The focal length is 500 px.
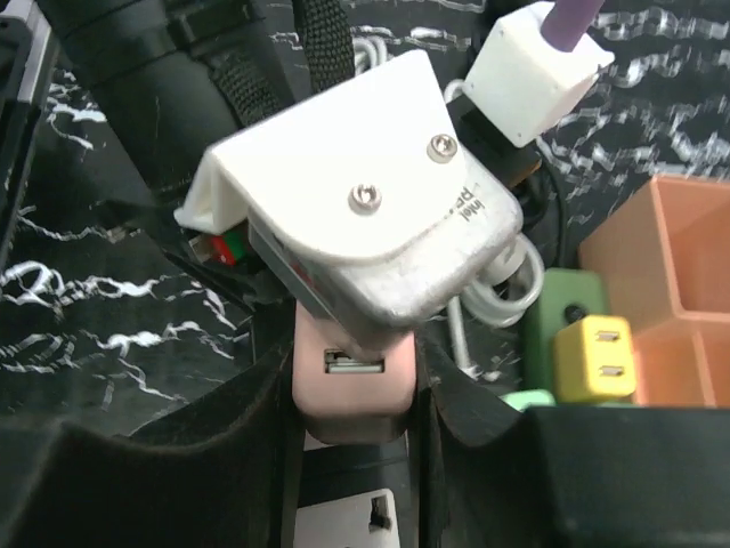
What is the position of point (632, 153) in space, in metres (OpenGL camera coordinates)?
(0.216, 0.097, -0.388)

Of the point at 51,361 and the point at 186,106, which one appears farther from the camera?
the point at 51,361

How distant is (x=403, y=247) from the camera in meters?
0.081

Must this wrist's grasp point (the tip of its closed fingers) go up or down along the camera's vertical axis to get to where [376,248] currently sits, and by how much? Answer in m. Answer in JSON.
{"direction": "up", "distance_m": 0.023}

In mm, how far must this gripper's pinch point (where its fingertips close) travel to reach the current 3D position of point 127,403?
202

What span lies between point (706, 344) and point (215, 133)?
0.942 feet

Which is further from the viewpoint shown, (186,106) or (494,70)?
(186,106)

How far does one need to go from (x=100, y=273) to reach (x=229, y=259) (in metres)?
0.232

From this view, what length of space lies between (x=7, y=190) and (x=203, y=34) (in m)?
0.279

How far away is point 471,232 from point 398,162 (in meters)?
0.018

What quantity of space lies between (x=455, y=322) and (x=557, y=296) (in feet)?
0.215

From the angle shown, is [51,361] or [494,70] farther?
[51,361]

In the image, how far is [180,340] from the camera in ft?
0.999

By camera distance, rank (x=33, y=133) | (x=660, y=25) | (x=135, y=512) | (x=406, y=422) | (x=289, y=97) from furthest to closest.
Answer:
(x=660, y=25) → (x=33, y=133) → (x=289, y=97) → (x=406, y=422) → (x=135, y=512)

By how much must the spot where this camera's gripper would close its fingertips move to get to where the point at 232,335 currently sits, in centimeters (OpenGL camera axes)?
(-8.0, -1.9, -15.9)

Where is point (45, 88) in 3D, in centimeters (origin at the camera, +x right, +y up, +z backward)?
(-23.0, 13.3, -36.4)

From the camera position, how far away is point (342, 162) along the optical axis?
84 millimetres

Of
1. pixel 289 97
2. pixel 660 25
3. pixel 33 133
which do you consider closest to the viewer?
pixel 289 97

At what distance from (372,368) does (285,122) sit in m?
0.053

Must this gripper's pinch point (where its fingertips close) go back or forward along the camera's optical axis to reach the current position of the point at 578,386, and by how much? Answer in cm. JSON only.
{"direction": "forward", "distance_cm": 9.7}

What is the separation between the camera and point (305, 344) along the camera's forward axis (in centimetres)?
10.9

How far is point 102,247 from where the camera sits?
1.059 feet

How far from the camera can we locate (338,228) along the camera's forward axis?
0.262ft

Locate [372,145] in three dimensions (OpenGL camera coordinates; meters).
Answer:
(0.001, 0.022, -0.086)

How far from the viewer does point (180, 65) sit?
13.1 cm

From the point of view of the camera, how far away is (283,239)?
0.080m

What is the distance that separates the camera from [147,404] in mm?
289
